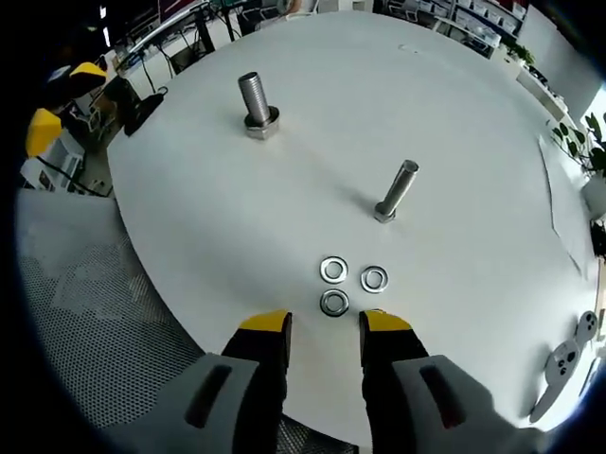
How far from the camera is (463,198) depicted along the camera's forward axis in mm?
151

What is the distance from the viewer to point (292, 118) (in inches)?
7.46

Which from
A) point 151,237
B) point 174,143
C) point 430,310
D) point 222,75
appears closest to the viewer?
point 430,310

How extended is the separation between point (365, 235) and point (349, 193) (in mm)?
36

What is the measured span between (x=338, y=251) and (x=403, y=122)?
15.9 cm

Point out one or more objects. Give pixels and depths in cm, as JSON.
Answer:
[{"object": "thinner stud", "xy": [396, 192], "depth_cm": 11.4}, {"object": "wide stud", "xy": [256, 104], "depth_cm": 14.7}]

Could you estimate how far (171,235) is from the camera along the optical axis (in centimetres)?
15.0

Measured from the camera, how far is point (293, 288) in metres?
0.132

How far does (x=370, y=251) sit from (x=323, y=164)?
83 mm

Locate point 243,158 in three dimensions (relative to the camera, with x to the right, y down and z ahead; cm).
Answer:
(-7.1, -6.3, 17.3)

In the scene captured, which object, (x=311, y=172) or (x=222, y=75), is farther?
(x=222, y=75)

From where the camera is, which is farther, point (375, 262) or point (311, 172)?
point (311, 172)

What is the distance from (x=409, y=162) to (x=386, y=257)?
0.071 m

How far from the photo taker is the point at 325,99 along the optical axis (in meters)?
0.200

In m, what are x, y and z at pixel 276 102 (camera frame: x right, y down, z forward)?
(-0.052, -0.146, 0.203)

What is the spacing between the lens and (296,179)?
162 millimetres

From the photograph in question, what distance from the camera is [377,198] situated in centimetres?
15.3

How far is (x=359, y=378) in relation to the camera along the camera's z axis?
0.108 metres
